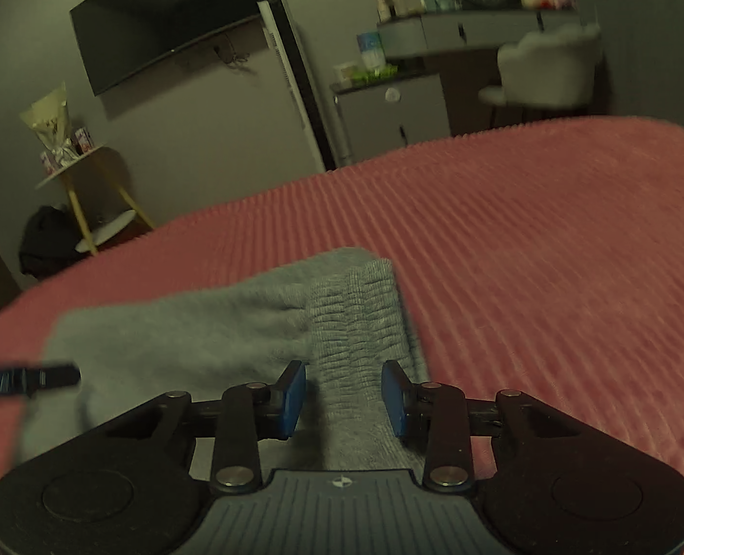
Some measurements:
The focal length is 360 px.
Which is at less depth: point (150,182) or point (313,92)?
point (313,92)
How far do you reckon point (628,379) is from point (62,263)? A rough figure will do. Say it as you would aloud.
two hundred thirty-six centimetres
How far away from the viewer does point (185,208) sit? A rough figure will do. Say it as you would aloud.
one hundred ninety-one centimetres
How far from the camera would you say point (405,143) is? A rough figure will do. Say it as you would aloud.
one hundred forty-two centimetres
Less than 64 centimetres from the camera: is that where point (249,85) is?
nope
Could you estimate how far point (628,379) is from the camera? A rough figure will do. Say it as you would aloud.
fifteen centimetres
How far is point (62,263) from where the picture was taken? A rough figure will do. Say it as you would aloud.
one hundred sixty-eight centimetres
